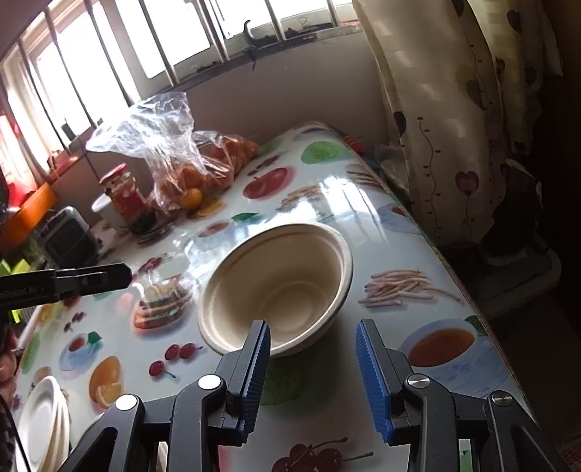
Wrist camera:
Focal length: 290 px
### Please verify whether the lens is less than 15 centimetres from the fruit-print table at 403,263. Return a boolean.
false

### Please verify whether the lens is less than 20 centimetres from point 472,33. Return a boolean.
false

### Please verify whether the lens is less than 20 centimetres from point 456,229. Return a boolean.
false

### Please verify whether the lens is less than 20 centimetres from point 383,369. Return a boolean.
true

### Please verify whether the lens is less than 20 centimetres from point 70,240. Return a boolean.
false

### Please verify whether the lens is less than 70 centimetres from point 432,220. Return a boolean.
true

